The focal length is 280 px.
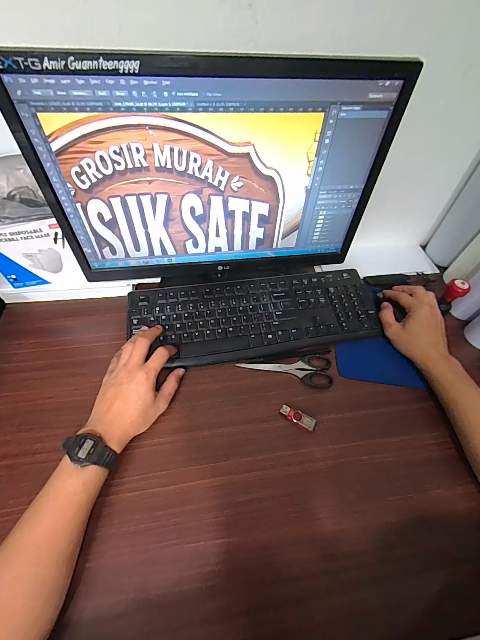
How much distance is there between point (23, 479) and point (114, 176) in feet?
1.304

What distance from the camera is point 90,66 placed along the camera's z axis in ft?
0.849

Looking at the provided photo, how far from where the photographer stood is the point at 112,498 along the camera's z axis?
0.340 m

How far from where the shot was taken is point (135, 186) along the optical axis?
0.350m

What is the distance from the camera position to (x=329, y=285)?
0.532 metres

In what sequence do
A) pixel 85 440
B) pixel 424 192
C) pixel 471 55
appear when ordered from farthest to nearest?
pixel 424 192 > pixel 471 55 > pixel 85 440

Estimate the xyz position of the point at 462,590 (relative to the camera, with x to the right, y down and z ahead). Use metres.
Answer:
(0.264, 0.321, 0.330)

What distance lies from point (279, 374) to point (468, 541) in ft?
1.014

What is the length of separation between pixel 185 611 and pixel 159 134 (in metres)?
0.514

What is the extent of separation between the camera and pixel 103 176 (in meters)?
0.336

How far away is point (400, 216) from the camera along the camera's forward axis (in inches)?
25.71

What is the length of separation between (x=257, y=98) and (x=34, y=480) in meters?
0.530

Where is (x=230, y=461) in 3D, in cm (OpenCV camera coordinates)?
(-1.2, 18.9, 37.4)

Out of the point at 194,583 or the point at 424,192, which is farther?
the point at 424,192

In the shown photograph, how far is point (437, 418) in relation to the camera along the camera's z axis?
1.375 feet

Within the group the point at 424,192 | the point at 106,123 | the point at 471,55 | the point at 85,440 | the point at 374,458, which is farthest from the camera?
the point at 424,192

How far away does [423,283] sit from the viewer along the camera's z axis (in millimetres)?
604

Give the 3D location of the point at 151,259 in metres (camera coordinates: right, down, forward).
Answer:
(-0.141, -0.096, 0.441)

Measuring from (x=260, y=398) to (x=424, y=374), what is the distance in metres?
0.263

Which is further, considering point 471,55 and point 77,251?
point 471,55

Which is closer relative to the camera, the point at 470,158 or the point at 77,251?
the point at 77,251

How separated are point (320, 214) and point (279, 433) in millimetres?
330

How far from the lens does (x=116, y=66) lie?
262 mm
